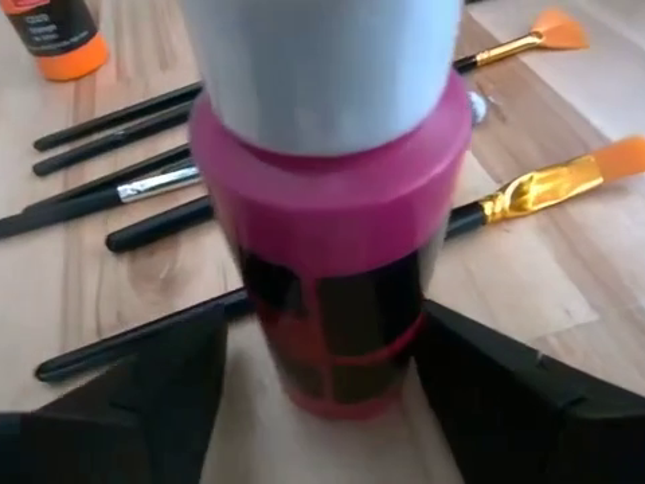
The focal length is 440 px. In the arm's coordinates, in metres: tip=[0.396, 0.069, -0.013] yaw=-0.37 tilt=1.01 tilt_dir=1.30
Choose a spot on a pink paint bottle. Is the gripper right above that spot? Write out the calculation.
Pink paint bottle: at (328, 221)
Spot straight below the gripper: (329, 318)
Offset right in the image ≈ 0.005 m
Offset up in the image ≈ -0.021 m, ignoring height (the point only appears above the landing spot because of the viewpoint)
Image right, in the arm's axes = (cos(yaw), sin(yaw)) = (cos(-0.37), sin(-0.37)) = (0.932, -0.362)
Image up, in the arm's axes = (-sin(yaw), cos(yaw)) = (0.362, 0.932)
Move = offset right × image right + offset up × image up = 0.005 × (0.932, -0.362) + (-0.021) × (0.362, 0.932) = (-0.003, -0.021) m
New position = tip + move = (0.396, 0.069) + (-0.003, -0.021) = (0.393, 0.048) m
Distance to move = √((-0.003)² + (-0.021)²) = 0.021 m
Lined up (within 0.02 m)? 0.021 ≥ 0.02, so no
